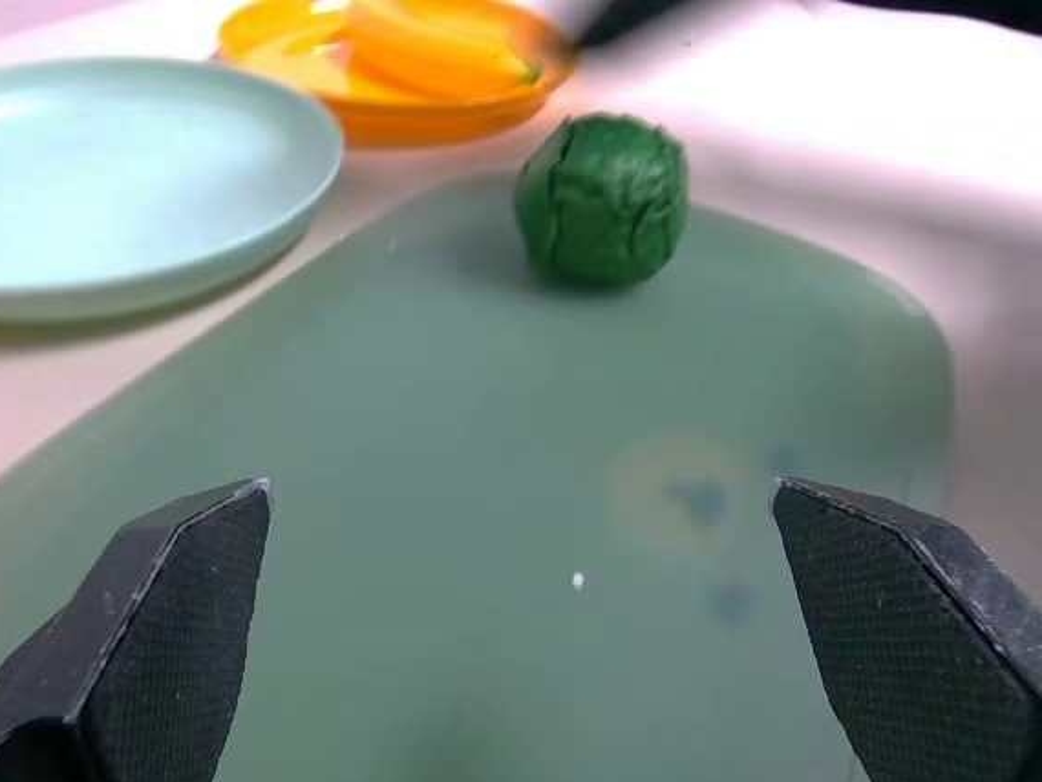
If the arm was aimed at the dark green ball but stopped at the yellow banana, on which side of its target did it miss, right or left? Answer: left
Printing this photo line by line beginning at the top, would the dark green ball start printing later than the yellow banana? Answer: yes
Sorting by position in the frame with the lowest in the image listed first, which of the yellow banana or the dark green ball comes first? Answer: the dark green ball
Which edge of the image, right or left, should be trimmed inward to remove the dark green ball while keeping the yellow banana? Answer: right
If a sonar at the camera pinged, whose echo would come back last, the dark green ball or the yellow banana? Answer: the yellow banana
